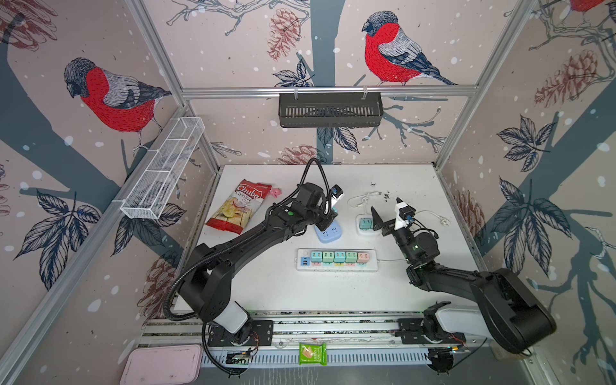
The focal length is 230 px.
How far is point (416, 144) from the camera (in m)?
1.189
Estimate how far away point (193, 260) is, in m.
0.454
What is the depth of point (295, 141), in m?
1.173
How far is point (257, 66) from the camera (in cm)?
90.4
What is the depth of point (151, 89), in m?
0.816
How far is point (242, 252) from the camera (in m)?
0.482
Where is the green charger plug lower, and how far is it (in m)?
(351, 257), 0.839 m
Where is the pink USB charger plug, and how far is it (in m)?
(362, 258), 0.836 m
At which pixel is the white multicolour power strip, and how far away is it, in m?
(333, 260), 0.856 m
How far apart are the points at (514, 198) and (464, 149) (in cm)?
35.3
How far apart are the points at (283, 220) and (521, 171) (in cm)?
75.6
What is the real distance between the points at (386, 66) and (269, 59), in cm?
44.6
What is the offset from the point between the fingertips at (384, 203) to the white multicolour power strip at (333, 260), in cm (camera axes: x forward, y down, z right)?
4.6, 21.4, -17.4
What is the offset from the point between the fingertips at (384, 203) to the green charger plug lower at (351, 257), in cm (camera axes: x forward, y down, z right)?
3.0, 19.7, -10.8
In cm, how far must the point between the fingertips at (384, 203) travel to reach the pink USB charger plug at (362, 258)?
21.2
